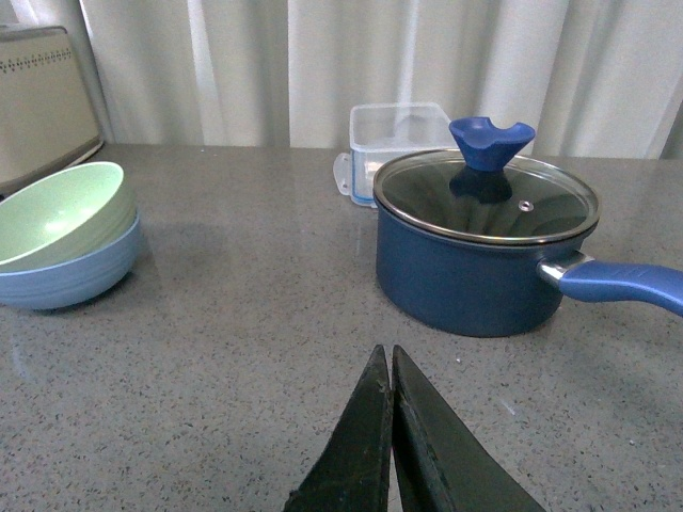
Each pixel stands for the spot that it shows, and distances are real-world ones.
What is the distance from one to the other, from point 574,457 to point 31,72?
709 millimetres

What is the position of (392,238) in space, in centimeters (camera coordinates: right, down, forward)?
(3.8, -1.7, 31.8)

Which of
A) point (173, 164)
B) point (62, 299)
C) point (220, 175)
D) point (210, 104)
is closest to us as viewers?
point (62, 299)

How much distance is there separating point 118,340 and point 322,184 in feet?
1.101

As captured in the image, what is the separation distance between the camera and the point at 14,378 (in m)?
0.285

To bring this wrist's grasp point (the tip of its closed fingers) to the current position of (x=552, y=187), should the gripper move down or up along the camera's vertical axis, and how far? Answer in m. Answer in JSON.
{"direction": "up", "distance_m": 0.080}

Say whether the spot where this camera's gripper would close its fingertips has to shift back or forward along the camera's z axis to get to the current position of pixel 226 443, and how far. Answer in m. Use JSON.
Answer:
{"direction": "forward", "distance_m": 0.142}

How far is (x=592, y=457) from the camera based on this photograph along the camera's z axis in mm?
234

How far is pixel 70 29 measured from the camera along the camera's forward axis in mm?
624

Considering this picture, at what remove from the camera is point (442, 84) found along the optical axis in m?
0.628

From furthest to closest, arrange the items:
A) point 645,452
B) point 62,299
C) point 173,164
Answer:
point 173,164, point 62,299, point 645,452

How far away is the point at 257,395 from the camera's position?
0.271 metres

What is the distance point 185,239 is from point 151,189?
16.4 centimetres

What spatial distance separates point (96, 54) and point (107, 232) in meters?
0.478

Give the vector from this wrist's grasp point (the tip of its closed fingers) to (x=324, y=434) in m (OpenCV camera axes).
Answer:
(-0.018, 0.079, 0.146)

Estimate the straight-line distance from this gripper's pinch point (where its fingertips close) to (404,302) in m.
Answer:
0.235

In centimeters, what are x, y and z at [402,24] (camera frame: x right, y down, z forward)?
(8.7, -33.8, 60.1)

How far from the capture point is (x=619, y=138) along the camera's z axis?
25.87 inches

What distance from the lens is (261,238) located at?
17.58 inches

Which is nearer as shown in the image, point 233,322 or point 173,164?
point 233,322

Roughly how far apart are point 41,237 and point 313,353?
0.280 m

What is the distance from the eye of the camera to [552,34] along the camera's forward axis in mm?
575

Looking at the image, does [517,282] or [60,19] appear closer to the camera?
[517,282]

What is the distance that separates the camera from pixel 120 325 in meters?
0.330

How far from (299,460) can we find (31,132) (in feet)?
1.847

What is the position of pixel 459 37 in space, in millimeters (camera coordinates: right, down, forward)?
(165, -314, 592)

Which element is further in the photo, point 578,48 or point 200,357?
point 578,48
